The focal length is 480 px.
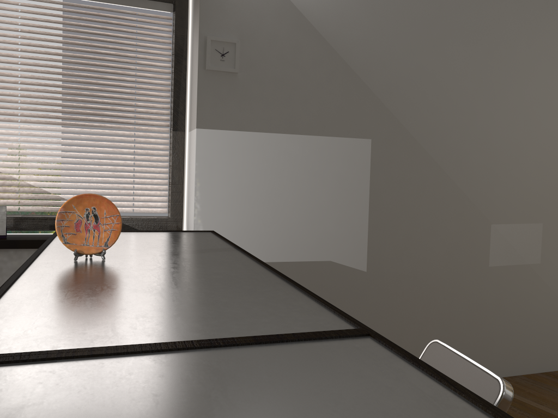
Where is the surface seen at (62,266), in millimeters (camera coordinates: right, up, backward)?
(-585, -155, -1305)

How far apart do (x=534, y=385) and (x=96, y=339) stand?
3.53m

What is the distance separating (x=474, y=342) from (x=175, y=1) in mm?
2992

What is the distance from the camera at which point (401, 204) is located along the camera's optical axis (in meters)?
3.13

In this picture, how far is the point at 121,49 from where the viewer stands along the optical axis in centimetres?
280

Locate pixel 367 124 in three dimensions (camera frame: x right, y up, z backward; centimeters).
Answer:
(55, 52, -301)

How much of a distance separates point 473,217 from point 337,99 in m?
1.28

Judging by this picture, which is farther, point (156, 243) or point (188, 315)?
point (156, 243)

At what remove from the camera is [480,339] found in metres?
3.42

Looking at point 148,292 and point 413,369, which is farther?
point 148,292

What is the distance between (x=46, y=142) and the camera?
2.71 metres

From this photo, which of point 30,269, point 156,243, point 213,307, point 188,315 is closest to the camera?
point 188,315

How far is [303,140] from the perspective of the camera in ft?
9.46

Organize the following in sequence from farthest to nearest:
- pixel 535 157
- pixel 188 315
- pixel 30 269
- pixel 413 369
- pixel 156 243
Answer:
pixel 535 157 → pixel 156 243 → pixel 30 269 → pixel 188 315 → pixel 413 369

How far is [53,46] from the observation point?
2.70 metres

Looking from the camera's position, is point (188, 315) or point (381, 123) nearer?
point (188, 315)

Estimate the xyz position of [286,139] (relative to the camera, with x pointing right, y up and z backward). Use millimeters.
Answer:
(47, 413, -2851)

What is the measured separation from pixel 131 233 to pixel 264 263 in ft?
2.74

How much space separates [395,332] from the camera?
3194 mm

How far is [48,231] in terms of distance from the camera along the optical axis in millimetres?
13425

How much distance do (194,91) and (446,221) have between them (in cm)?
184

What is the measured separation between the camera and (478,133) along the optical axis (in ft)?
10.8

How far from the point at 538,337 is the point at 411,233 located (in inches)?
54.6
